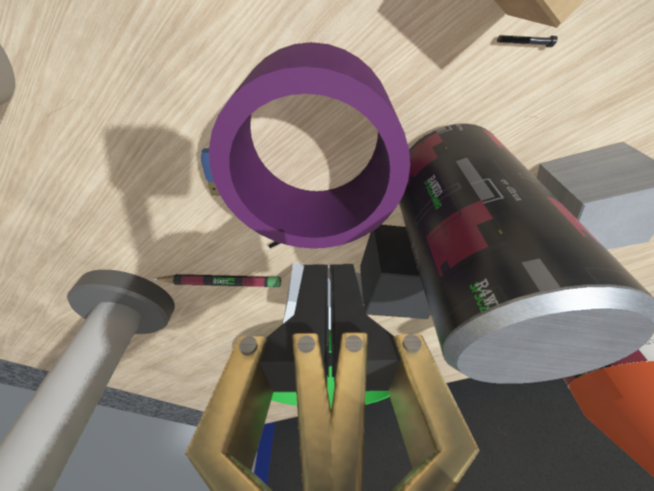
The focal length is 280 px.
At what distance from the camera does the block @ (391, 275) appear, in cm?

About 17.9 cm.

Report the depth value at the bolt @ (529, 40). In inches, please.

About 5.1 in.

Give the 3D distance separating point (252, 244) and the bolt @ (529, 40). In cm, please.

About 21.1 cm.

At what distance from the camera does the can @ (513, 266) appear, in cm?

About 8.7 cm.

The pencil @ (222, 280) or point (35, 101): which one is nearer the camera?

Point (35, 101).

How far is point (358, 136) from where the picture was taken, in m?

About 0.166 m.

